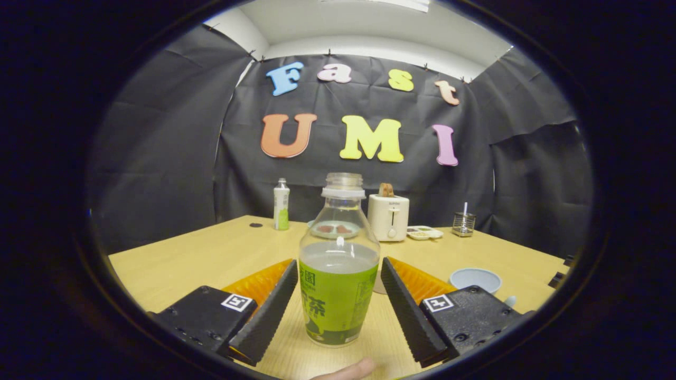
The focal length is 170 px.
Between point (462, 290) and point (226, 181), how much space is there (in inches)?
42.53

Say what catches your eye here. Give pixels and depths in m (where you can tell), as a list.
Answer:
- wooden desk (174, 264)
- pale blue cup (475, 279)
- bottle (339, 264): 0.110 m

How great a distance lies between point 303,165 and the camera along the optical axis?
881mm

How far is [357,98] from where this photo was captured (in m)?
0.899

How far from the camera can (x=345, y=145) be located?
35.23 inches

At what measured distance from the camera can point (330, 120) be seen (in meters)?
0.896

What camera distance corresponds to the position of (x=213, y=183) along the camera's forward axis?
775 millimetres

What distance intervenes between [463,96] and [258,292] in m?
1.636

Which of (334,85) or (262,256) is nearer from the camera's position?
(262,256)

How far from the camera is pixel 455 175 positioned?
0.884 meters

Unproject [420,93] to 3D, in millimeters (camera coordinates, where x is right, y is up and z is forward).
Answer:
(543, 809, 900)

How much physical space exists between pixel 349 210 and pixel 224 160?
3.314 feet

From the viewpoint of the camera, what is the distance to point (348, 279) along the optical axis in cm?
10.6

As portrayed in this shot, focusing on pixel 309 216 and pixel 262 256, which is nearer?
pixel 262 256

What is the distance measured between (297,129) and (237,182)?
492 millimetres

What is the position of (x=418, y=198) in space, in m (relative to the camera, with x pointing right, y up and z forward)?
(0.419, -0.031, 0.887)

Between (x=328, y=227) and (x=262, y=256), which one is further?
(x=262, y=256)

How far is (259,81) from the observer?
835 mm
